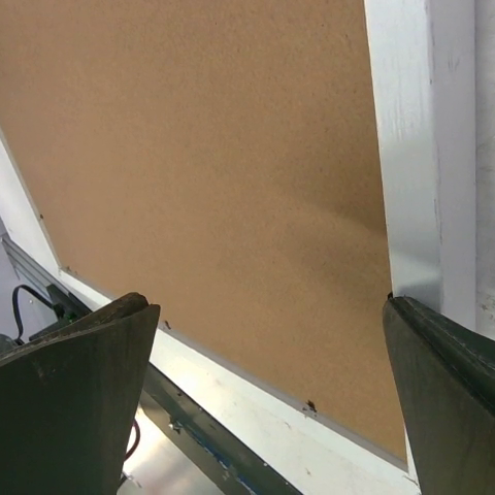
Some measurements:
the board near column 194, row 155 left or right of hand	Left
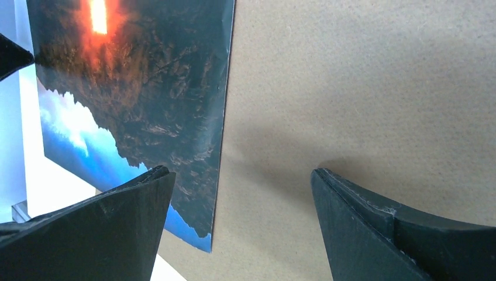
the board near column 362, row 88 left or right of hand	Right
